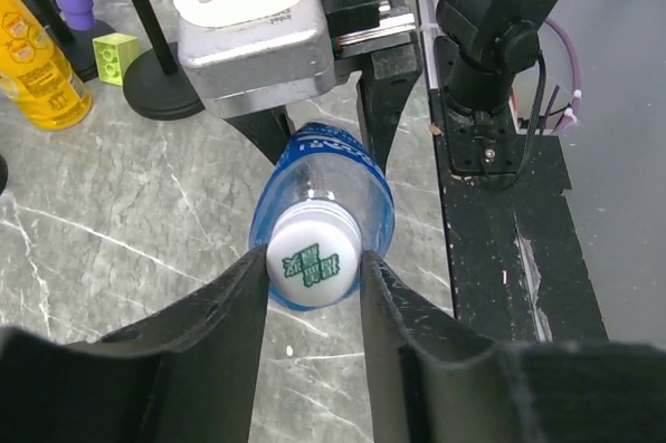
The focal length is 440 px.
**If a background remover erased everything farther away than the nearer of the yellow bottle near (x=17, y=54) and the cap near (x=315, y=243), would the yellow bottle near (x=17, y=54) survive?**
no

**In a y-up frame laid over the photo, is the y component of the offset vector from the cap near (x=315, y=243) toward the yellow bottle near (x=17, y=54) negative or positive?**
positive

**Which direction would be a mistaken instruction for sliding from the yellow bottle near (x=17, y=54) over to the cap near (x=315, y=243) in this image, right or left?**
left

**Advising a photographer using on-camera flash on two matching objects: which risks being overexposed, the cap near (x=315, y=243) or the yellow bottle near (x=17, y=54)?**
the cap

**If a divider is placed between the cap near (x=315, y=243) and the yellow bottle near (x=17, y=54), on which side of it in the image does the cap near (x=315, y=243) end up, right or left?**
right

